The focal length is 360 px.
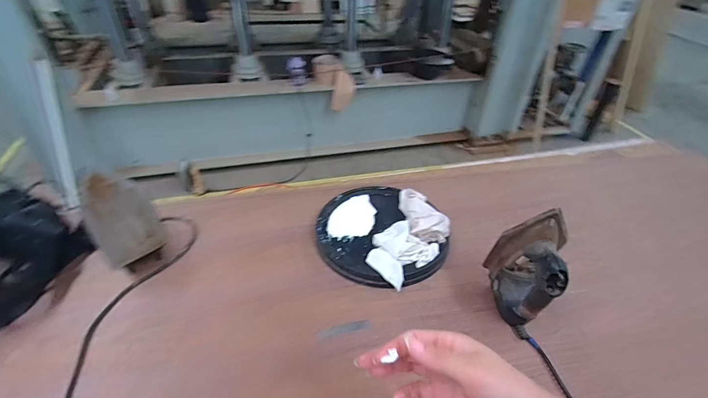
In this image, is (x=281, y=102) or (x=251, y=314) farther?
(x=281, y=102)

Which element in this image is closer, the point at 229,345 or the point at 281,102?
the point at 229,345

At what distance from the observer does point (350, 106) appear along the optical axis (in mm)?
2537

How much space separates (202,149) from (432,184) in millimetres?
1968

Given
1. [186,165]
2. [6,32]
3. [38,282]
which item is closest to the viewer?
[38,282]

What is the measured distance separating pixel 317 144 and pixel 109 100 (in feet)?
4.131

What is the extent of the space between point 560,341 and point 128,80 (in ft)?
8.239

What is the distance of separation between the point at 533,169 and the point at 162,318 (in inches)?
46.81

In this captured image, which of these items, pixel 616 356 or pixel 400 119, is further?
pixel 400 119

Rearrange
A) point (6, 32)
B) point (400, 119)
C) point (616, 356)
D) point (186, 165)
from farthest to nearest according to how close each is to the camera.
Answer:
point (400, 119)
point (186, 165)
point (6, 32)
point (616, 356)

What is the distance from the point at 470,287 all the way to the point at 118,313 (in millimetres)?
710

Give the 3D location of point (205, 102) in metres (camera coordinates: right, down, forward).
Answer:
(-0.964, -0.629, 2.398)

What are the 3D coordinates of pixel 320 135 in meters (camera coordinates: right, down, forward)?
(-0.236, -0.453, 2.600)

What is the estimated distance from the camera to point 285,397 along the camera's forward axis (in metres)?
0.617

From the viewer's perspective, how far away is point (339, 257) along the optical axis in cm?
79.8

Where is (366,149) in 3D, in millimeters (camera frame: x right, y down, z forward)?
(101, -382, 2784)

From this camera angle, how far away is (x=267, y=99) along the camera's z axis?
244.3 cm

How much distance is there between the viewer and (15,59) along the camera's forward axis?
1.722m

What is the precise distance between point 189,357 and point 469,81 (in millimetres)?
2568

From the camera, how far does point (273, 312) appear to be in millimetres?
747

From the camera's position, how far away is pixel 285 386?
63.3 centimetres

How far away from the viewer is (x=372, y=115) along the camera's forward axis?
2638mm

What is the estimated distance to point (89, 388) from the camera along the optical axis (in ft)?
1.958
